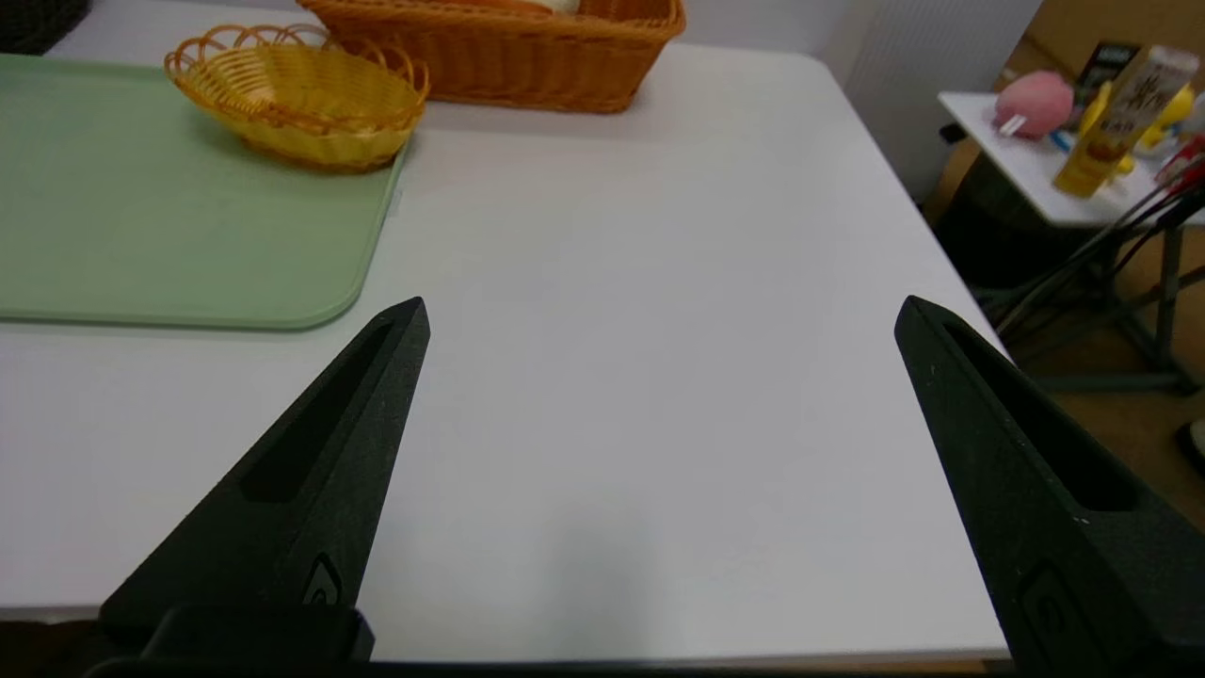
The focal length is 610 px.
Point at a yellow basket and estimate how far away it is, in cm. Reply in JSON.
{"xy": [324, 106], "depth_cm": 45.8}
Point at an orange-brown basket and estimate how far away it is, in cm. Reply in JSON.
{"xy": [558, 62], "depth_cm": 47.7}
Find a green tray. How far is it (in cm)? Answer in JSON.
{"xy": [169, 232], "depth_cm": 37.7}
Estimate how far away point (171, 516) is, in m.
0.26
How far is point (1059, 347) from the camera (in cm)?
154.9
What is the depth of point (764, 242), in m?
0.43
